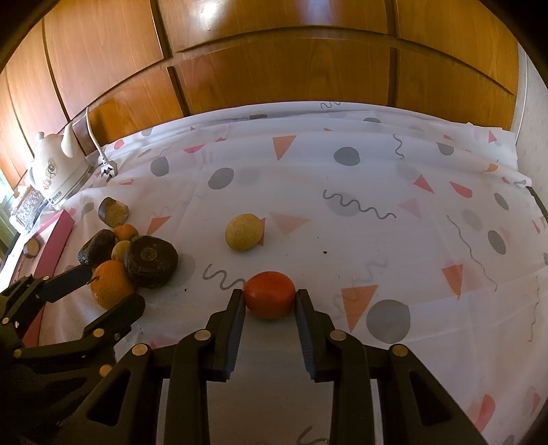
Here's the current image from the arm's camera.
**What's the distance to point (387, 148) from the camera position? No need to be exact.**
19 centimeters

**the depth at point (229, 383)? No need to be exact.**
10 centimeters

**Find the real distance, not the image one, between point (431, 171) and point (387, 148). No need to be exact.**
6 centimeters

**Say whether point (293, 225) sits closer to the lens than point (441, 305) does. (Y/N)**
N

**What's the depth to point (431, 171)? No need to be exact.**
18 centimeters

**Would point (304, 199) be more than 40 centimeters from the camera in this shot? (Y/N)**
N

